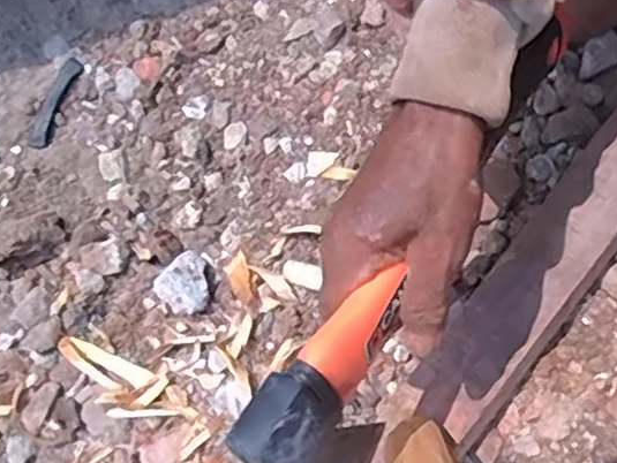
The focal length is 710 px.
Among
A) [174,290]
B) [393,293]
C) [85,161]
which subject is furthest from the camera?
[85,161]

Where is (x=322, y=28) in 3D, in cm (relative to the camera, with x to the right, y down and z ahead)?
(1.4, -18.8, 65.2)

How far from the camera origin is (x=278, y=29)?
0.662 metres

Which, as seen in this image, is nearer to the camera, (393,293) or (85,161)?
(393,293)

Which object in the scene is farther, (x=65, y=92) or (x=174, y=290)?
(x=65, y=92)

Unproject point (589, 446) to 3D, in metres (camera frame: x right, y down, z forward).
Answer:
(0.202, 0.154, 0.494)

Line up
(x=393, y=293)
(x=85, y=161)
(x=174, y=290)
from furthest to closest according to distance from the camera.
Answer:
(x=85, y=161)
(x=174, y=290)
(x=393, y=293)

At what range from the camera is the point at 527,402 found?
1.653 ft

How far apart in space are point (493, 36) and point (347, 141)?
0.950ft

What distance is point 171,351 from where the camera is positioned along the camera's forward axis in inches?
22.55

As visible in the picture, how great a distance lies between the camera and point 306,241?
1.984 feet

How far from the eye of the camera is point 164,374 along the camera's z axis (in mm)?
569

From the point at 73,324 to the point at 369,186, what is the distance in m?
0.353

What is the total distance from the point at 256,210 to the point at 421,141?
11.81 inches

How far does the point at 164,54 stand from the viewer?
0.672 metres

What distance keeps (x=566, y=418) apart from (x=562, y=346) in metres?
0.052

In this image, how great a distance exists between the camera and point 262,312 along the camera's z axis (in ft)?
1.899

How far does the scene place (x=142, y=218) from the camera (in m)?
0.625

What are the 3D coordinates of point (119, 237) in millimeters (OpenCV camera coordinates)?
(-162, 5, 617)

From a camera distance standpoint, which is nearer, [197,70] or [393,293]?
[393,293]

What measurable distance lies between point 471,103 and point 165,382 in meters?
0.354

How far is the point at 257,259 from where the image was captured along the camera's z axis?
0.600 meters

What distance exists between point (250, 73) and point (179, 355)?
0.871ft
